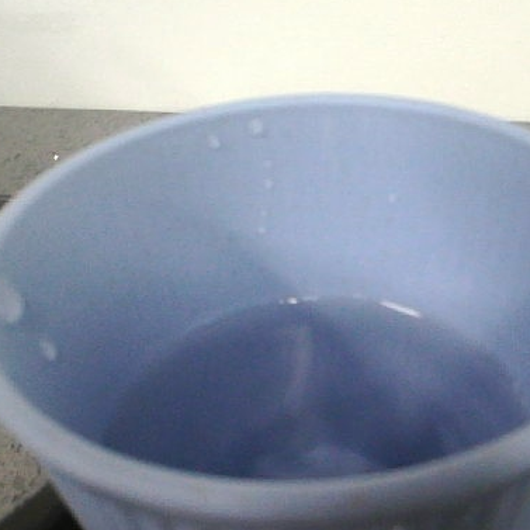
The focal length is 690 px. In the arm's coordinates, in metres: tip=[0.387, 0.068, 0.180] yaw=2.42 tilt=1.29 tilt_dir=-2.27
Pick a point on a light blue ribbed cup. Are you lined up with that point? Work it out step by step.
Light blue ribbed cup: pixel (449, 212)
Where the gripper would land if lowered vertically: (328, 501)
Gap right in the image ≈ 0.023 m
Gap up in the image ≈ 0.020 m
Image right, in the arm's axes = (cos(yaw), sin(yaw)) = (cos(2.42), sin(2.42)) = (-0.751, 0.661)
Image up, in the arm's axes = (-sin(yaw), cos(yaw)) = (-0.661, -0.751)
Move = gap right * image right + gap up * image up = 0.023 * (-0.751, 0.661) + 0.020 * (-0.661, -0.751) = (-0.030, 0.000) m
Target = tip + move = (0.387, 0.068) + (-0.030, 0.000) = (0.357, 0.068) m
Distance to move = sqrt((-0.030)^2 + 0.000^2) = 0.030 m
Lined up (within 0.02 m)? 0.030 >= 0.02, so no
